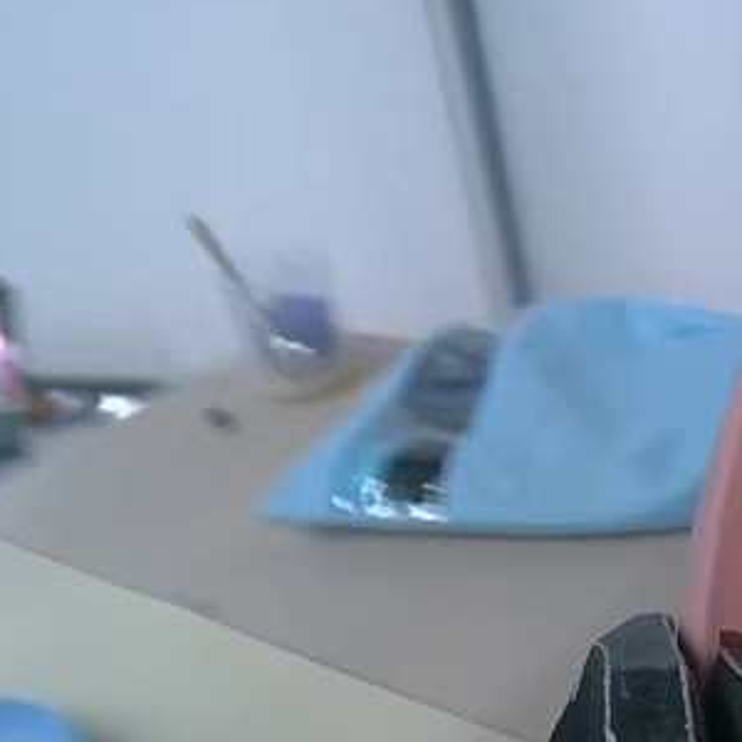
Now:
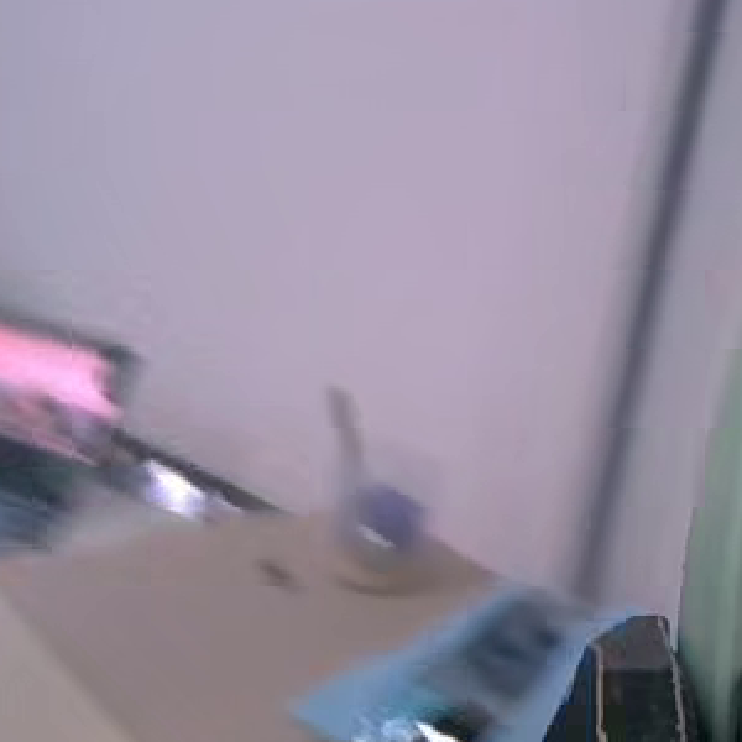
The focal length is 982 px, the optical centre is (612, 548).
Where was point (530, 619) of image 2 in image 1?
[458, 347]
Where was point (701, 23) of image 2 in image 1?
out of view
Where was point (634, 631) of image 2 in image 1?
on the gripper
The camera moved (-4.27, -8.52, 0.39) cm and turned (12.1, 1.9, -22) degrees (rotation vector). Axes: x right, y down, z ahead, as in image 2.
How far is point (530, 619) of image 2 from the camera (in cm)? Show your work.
In image 1: (458, 347)
Lens distortion: small
Without the rotation = (458, 347) rotated by (-12.1, -1.9, 22) degrees = (476, 504)
Shift in y = 504 - 619 = -115 px
Pixels from centre = 504 - 548 = -44 px
Depth = (focal length * move down - pixels from centre * move ahead) / shift = (982 * (-8.52) - (-44) * 0.39) / (-115) = (-8366.64 - (-17.16)) / (-115) = -8349.48 / (-115) = 72.6 cm
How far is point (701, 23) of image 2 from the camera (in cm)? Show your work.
In image 1: out of view, so can't triangulate
Depth ~ 87.3 cm
